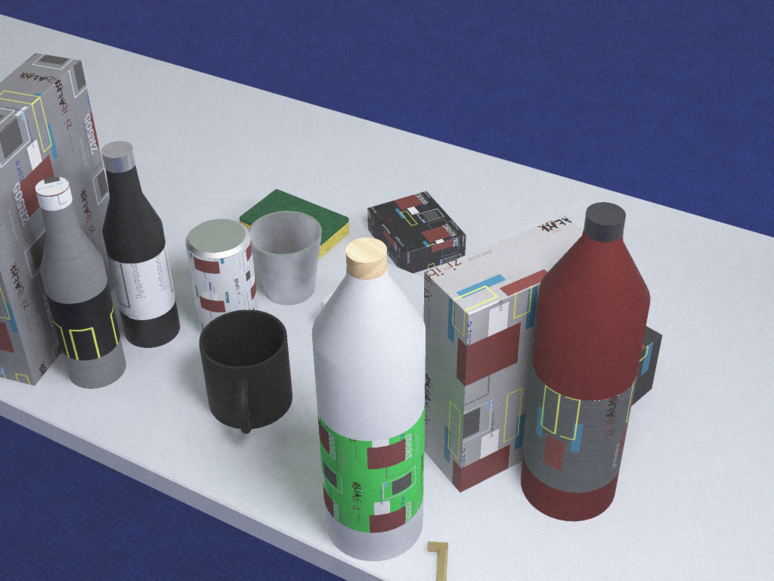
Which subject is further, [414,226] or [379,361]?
[414,226]

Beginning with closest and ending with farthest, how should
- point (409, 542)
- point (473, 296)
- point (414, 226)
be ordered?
1. point (473, 296)
2. point (409, 542)
3. point (414, 226)

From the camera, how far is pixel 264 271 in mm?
1211

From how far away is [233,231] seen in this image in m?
1.145

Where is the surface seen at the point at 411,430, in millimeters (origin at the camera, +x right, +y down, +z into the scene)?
(20, 112, 890)

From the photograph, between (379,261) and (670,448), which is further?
(670,448)

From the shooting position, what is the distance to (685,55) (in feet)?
10.420

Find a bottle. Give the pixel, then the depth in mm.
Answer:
(78, 292), 1064 mm

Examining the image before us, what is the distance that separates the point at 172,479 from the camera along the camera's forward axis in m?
1.051

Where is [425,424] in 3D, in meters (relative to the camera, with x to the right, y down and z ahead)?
(0.037, 0.125, 1.045)

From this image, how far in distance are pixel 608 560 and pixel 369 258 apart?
37.3 centimetres

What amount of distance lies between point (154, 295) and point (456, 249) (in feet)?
1.162

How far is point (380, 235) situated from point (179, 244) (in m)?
0.241

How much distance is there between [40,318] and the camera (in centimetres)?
113.2

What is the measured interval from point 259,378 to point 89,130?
325 mm

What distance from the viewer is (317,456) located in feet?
3.510

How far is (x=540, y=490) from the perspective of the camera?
0.999 metres

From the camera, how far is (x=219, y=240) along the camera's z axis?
44.62 inches
